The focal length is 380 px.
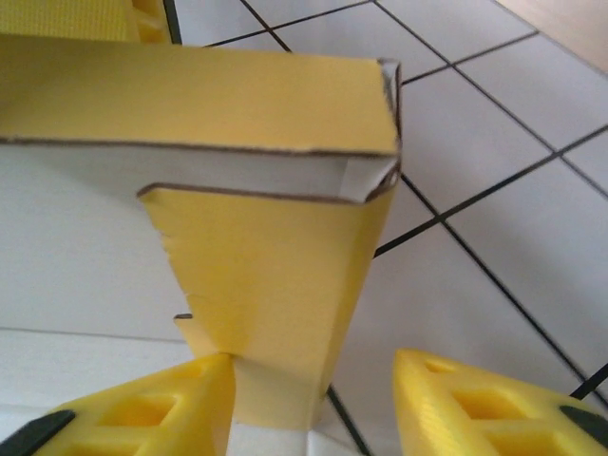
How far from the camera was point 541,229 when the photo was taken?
0.673ft

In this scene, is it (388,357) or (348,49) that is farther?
(348,49)

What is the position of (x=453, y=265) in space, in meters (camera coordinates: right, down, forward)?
(0.076, 0.017, 0.191)

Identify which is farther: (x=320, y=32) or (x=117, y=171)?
(x=320, y=32)

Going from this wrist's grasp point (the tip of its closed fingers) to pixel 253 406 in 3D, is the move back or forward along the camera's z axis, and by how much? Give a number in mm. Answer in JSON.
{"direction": "forward", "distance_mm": 34}

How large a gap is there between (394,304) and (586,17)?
27.3cm

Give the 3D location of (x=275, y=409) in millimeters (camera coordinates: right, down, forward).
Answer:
(-10, 61, 128)

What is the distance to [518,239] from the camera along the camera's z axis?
20.1cm

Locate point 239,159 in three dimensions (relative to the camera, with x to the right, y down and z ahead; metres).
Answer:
(-0.009, -0.010, 0.050)

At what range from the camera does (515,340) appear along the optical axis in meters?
0.172

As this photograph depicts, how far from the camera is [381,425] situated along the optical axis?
0.496 feet

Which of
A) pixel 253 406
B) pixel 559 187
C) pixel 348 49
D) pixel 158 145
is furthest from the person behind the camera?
pixel 348 49

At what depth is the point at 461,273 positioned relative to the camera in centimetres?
18.9

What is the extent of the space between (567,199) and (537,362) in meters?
0.104

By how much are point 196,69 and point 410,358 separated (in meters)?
0.071

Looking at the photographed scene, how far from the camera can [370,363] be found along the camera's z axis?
16.4 centimetres

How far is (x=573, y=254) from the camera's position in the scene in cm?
19.8

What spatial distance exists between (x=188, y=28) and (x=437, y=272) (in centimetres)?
25.3

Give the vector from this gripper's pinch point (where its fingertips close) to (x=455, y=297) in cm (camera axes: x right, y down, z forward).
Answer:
(7.2, -0.2, 8.9)

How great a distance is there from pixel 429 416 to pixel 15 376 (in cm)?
16.7

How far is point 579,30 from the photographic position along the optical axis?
0.927ft

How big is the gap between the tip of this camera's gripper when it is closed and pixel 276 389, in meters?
0.023

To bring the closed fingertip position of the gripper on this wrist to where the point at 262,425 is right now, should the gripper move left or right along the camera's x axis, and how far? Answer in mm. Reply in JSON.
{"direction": "left", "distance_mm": 18}

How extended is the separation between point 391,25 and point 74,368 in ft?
1.037

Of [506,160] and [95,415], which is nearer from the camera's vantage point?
[95,415]

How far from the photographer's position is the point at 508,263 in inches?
7.59

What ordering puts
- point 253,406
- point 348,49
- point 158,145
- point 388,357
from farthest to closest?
point 348,49 > point 388,357 > point 253,406 > point 158,145
